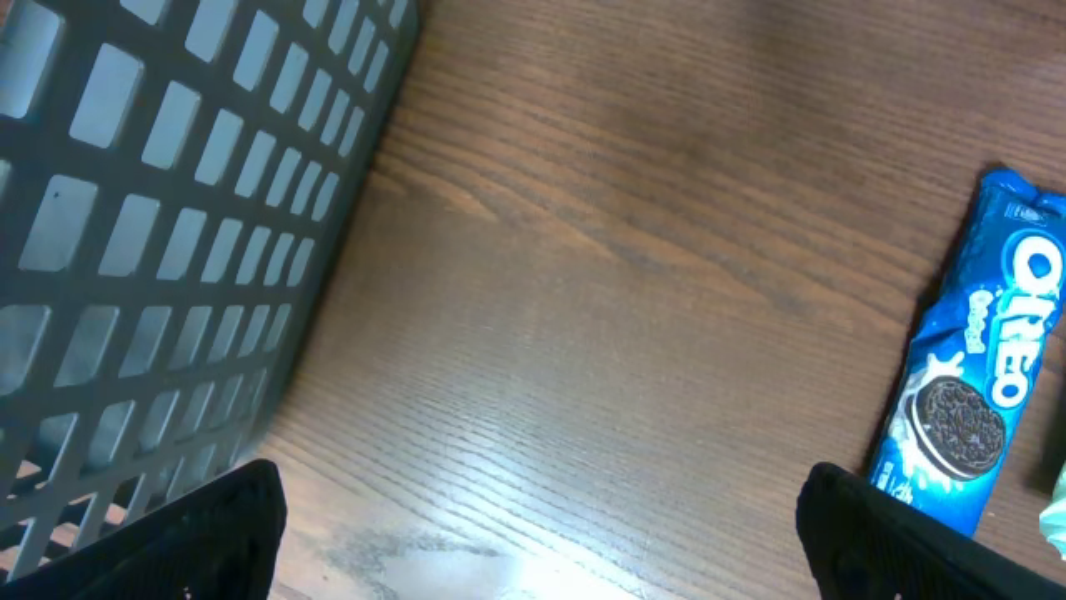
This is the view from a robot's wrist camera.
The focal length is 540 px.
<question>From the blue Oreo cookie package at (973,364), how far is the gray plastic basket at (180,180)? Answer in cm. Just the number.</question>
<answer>34.7</answer>
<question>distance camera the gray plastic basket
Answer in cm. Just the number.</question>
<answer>17.9</answer>
